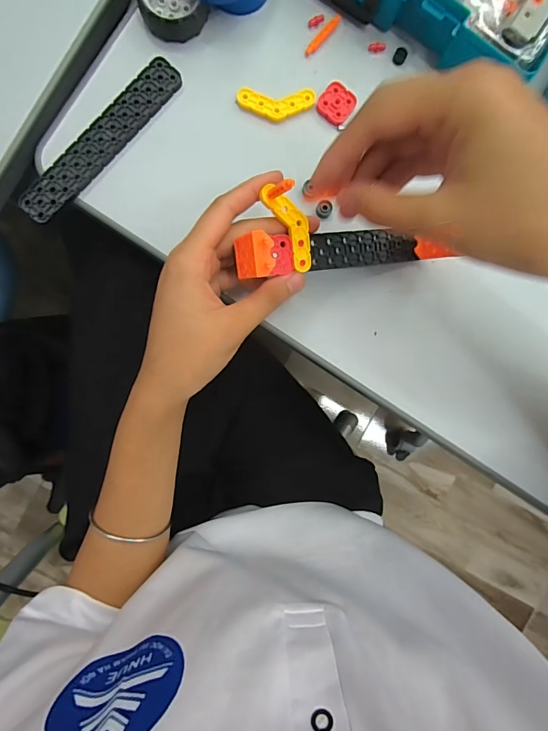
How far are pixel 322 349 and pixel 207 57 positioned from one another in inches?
9.34

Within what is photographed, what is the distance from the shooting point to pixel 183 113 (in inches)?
11.39

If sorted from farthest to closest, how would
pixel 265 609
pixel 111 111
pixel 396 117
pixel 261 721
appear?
pixel 111 111
pixel 265 609
pixel 261 721
pixel 396 117

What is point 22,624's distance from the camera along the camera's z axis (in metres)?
0.288

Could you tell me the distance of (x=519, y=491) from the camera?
317mm

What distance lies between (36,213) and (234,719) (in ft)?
1.097

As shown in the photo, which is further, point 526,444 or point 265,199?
point 526,444

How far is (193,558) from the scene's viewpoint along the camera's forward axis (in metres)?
0.313

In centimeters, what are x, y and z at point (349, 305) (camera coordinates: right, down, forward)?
(6.0, -4.8, 30.6)

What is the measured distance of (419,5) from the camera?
0.268 meters

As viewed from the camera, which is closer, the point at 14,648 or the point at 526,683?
the point at 526,683

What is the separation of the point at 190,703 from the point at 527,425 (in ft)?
0.986

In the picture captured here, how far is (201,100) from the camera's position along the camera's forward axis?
0.289 metres

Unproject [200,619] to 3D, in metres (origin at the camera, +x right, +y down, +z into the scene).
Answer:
(-0.046, 0.158, 0.244)

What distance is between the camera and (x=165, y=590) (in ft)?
0.935

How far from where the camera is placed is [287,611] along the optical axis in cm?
25.4

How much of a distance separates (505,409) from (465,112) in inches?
9.51

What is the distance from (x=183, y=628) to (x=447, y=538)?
898 mm

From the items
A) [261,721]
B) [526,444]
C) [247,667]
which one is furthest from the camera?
[526,444]

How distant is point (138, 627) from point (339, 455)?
0.277 meters

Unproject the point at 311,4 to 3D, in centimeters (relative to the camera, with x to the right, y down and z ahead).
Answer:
(2.9, -27.4, 29.2)

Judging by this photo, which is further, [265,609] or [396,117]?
[265,609]

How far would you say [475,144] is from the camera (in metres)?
0.154
